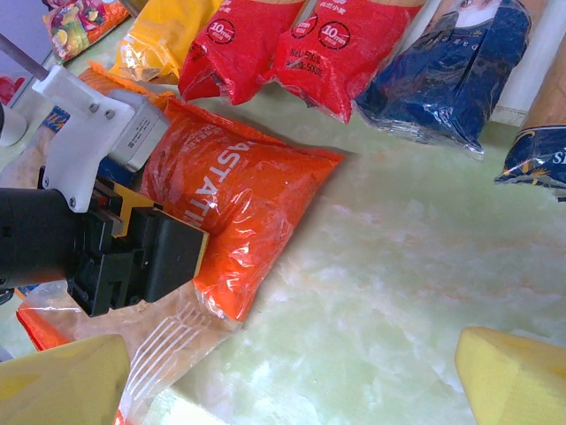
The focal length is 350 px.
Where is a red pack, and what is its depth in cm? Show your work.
Location: (329, 57)
Edges: (309, 17), (381, 62)
Size in pixels = sqrt((381 - 309)^2 + (62 - 17)^2) = 85 px
Real size: about 5.7 cm
Depth = focal length * real size / size in pixels = 350 * 5.7 / 85 = 23.5 cm
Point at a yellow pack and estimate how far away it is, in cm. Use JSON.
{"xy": [152, 52], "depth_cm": 28.5}
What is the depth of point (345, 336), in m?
0.255
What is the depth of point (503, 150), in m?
0.267
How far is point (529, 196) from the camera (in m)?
0.250
